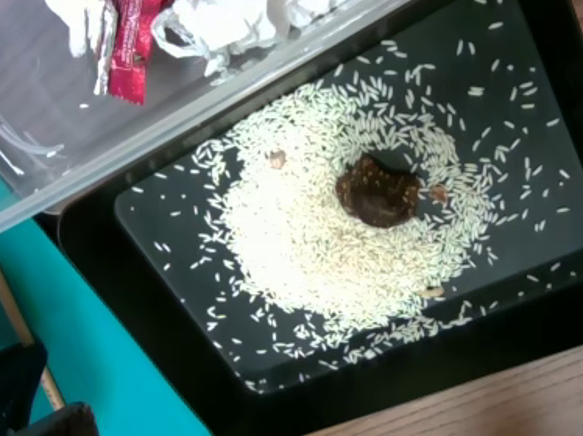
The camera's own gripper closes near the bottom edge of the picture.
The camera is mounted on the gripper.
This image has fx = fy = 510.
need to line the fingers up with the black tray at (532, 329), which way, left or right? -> right
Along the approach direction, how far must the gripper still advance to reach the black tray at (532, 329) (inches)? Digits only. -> 6.7
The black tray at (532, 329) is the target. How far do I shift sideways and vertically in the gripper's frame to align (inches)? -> 4.3 right, then 3.5 down
